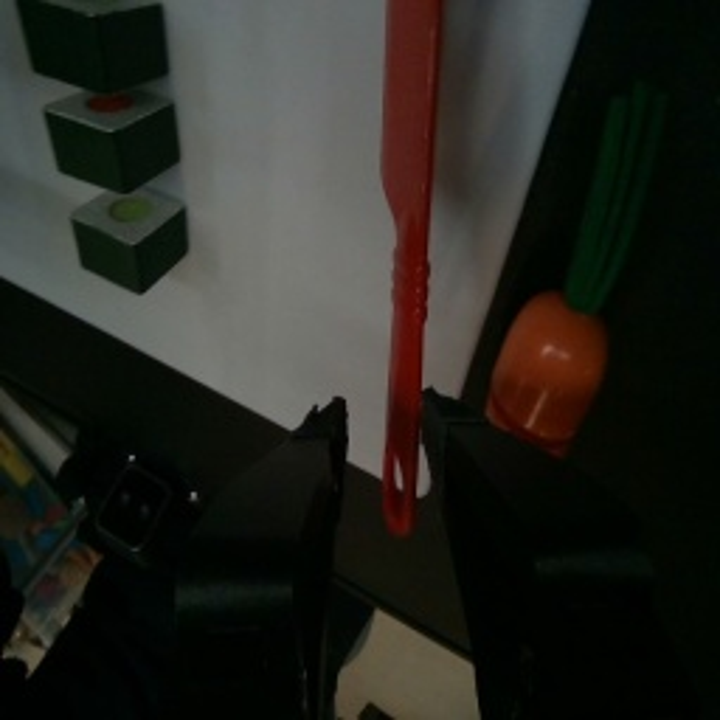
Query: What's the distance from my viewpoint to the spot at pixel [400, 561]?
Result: Depth: 306 mm.
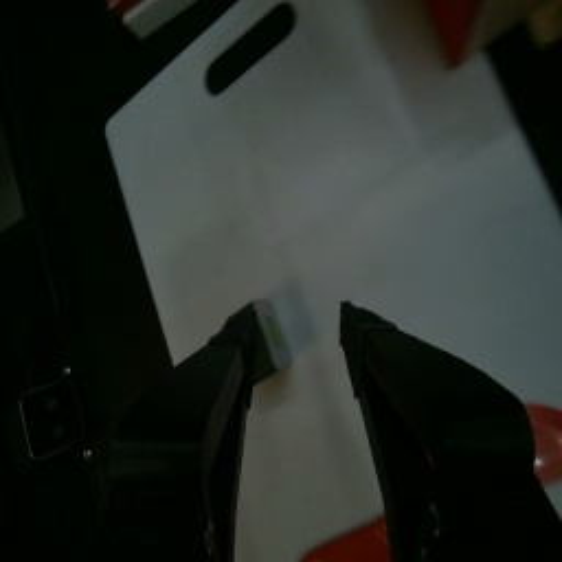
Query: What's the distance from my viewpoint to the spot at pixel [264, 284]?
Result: Depth: 246 mm.
